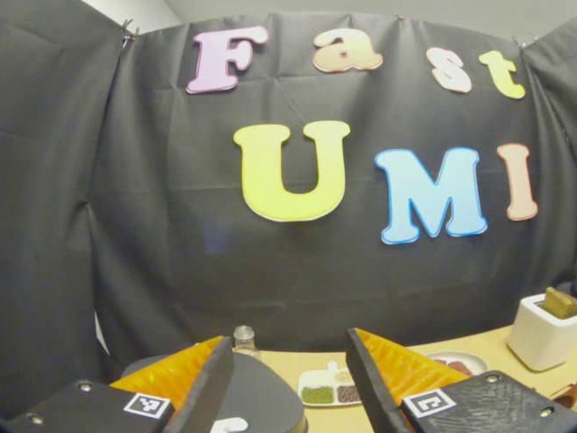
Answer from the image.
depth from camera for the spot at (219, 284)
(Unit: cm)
78.7

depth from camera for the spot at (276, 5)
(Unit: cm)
199.7

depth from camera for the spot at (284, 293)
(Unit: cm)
78.4

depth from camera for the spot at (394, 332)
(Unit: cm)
76.1

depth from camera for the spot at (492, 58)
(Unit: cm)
79.4

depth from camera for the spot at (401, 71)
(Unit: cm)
80.7

